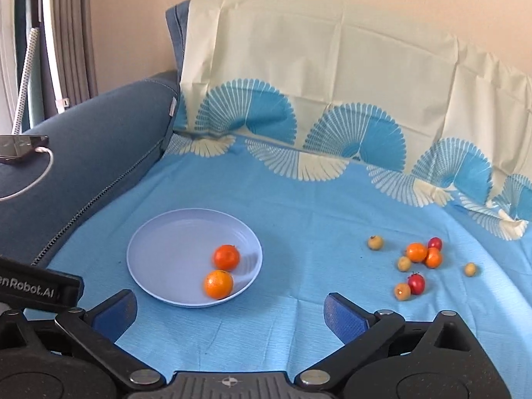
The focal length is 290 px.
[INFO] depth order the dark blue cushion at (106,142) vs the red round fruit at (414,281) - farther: the dark blue cushion
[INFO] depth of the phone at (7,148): 346 mm
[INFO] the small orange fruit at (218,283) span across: 38 mm
